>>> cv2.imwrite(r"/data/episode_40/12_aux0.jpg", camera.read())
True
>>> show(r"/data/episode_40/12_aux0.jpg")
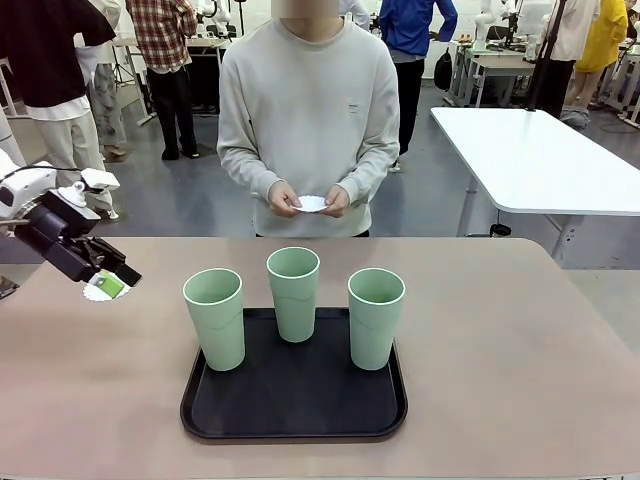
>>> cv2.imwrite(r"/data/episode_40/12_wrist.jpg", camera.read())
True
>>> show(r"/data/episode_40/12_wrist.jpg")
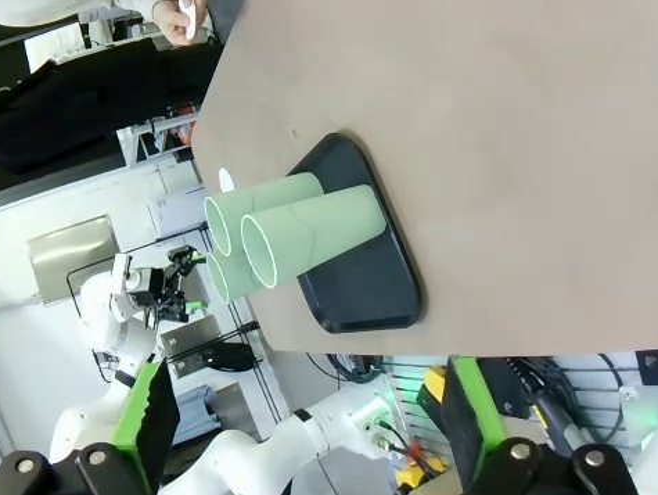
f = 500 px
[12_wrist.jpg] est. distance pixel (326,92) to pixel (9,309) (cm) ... 410
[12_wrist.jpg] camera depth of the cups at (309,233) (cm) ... 54
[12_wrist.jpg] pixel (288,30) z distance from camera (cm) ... 65
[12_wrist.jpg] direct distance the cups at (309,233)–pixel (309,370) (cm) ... 336
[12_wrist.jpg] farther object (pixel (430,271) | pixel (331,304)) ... pixel (331,304)
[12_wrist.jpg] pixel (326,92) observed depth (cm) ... 63
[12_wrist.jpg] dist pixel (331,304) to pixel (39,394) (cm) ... 386
